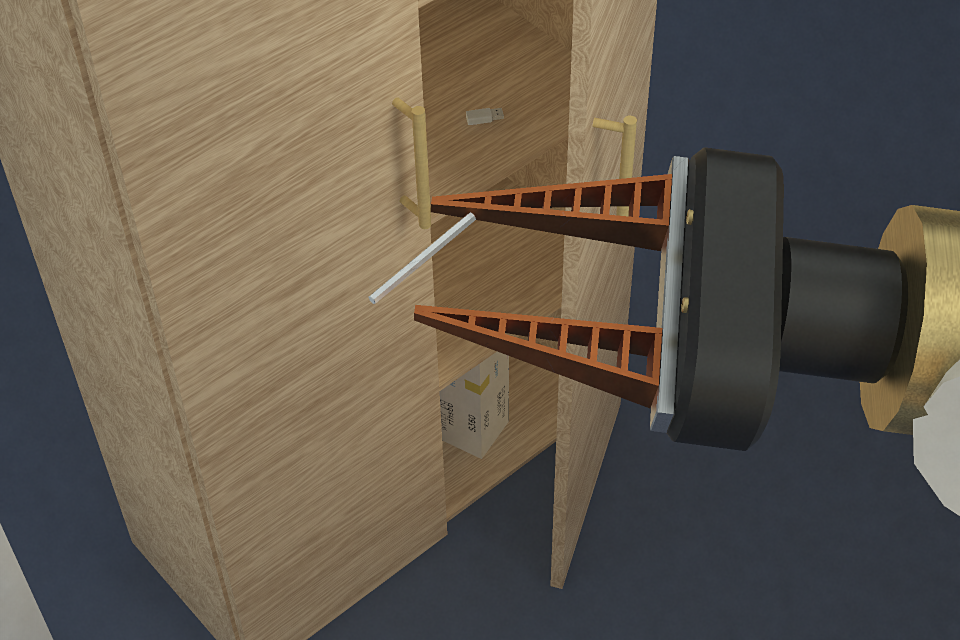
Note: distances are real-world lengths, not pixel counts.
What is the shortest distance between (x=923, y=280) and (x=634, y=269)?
1.61 m

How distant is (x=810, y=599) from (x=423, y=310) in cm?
135.3

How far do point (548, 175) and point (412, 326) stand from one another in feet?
1.14

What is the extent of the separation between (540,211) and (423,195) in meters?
0.81

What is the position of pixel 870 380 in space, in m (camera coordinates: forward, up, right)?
(0.515, -0.020, 0.131)

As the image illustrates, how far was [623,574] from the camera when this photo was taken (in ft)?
5.86

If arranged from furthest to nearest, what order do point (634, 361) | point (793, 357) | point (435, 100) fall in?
1. point (634, 361)
2. point (435, 100)
3. point (793, 357)

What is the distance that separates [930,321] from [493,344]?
5.48 inches

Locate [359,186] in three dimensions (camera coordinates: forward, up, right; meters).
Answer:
(1.316, 0.114, -0.103)

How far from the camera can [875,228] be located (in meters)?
2.14

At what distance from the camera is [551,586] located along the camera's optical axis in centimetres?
177.7

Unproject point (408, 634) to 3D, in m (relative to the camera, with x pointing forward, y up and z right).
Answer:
(1.739, -0.355, -0.081)

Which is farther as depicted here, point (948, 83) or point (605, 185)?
point (948, 83)

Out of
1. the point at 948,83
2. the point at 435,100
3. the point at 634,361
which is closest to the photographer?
the point at 435,100

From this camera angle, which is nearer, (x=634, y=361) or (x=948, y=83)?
(x=634, y=361)

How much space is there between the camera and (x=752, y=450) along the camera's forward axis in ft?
6.22

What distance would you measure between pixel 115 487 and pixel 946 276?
137.6cm

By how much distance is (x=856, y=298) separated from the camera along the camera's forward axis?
49.9cm

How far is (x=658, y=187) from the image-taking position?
53.7 cm

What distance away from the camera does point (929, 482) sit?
1.707 ft

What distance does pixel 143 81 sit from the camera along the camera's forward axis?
3.539 ft

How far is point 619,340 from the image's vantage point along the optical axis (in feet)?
1.67
